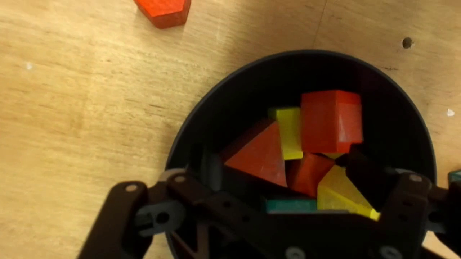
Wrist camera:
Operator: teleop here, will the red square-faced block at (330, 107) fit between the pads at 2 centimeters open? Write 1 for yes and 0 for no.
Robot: 0
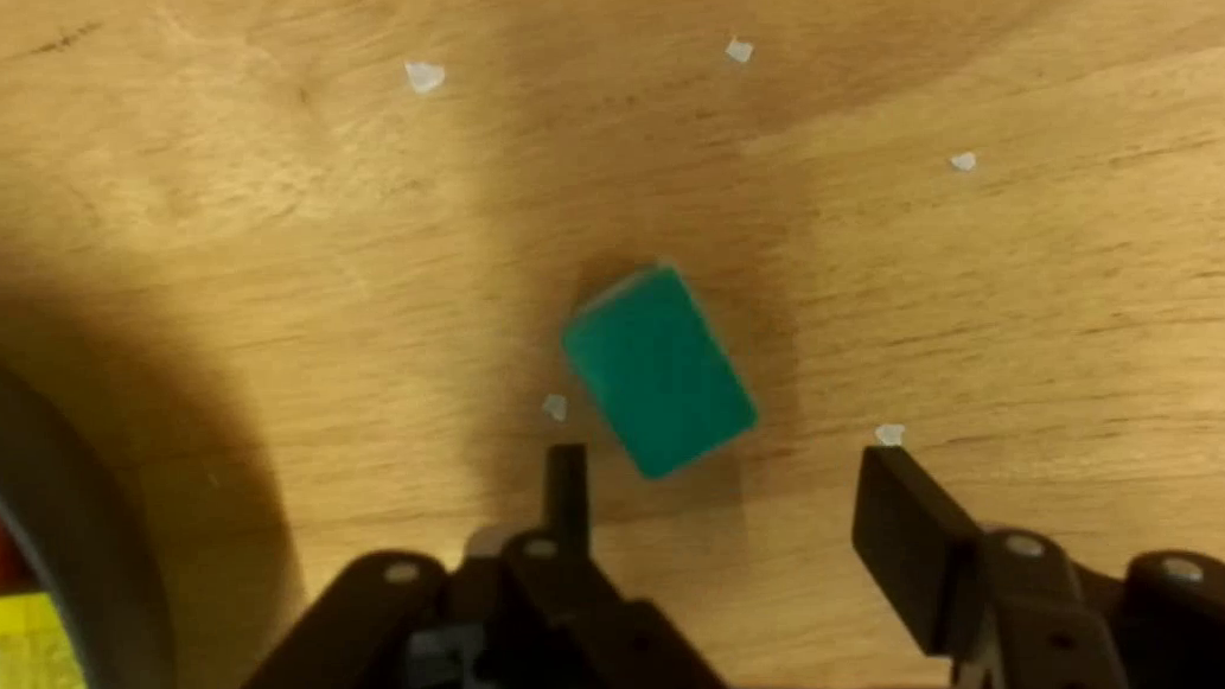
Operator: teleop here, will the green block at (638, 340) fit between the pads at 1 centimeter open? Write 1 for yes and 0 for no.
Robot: 0
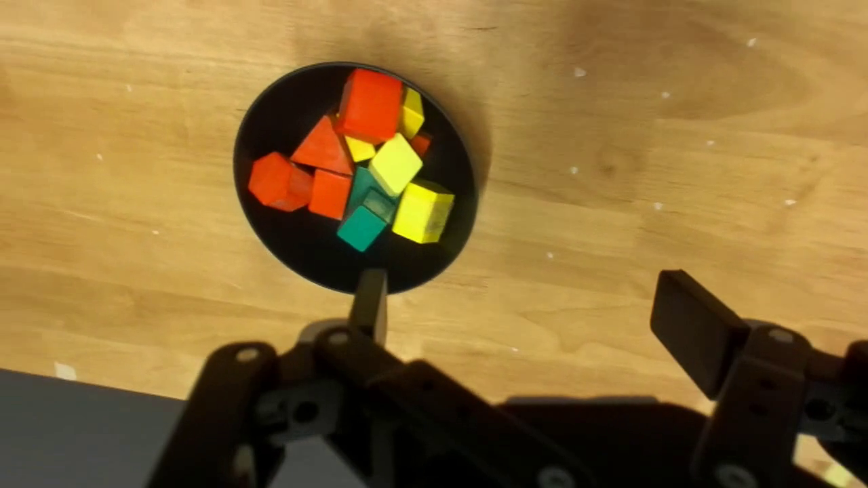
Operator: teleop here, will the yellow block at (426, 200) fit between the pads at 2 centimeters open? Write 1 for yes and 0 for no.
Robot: 0
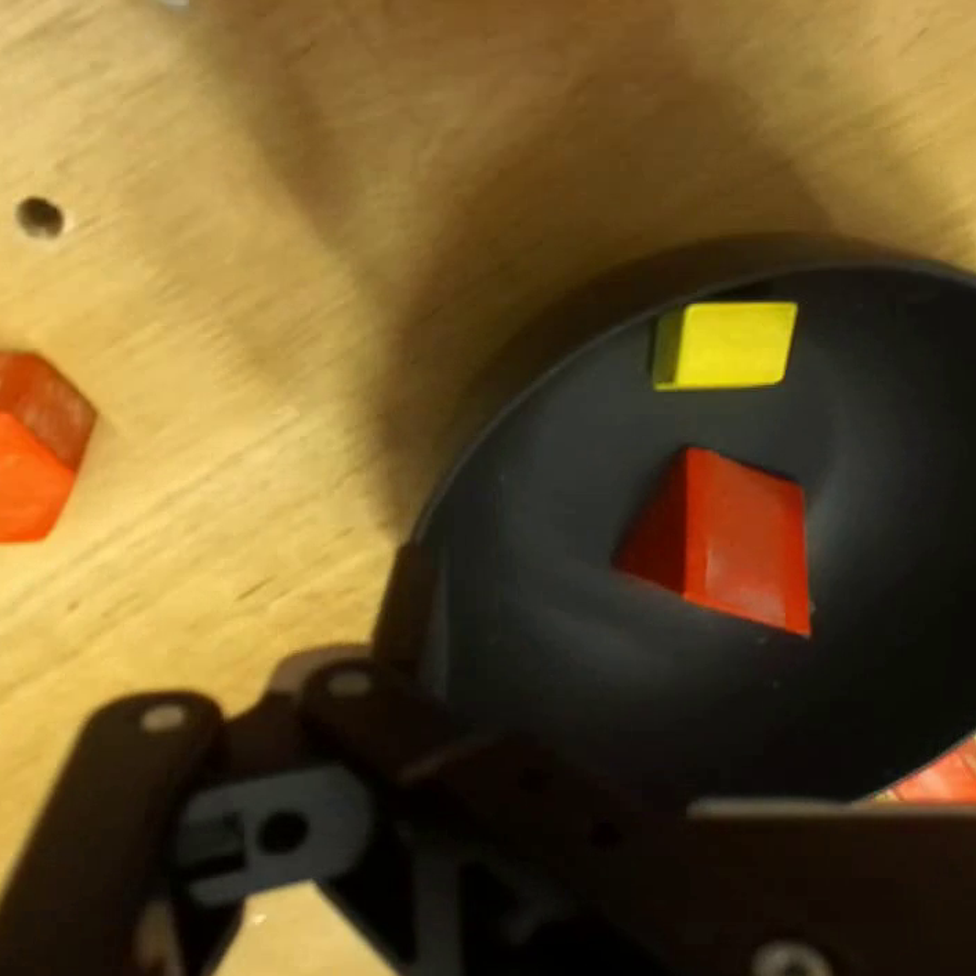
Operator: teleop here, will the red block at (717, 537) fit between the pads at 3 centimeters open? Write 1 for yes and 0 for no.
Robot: 0
